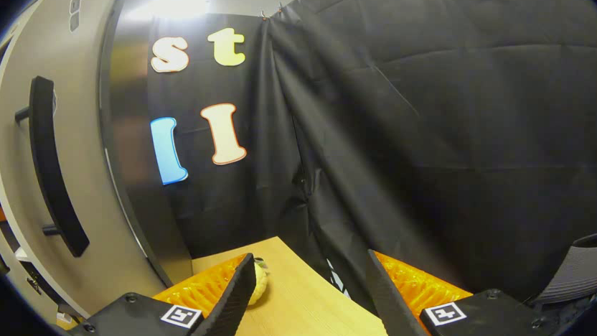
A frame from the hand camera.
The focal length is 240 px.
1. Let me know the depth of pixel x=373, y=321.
41.5 centimeters
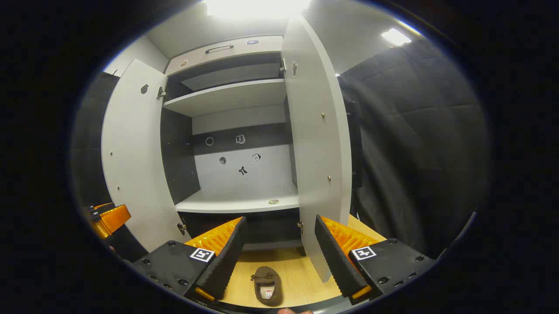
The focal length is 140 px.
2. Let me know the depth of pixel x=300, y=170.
36.2 centimeters
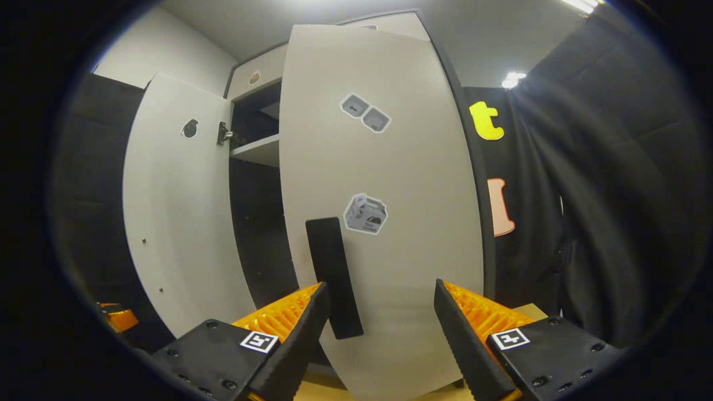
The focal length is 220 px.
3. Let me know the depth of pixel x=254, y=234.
51.5 centimeters
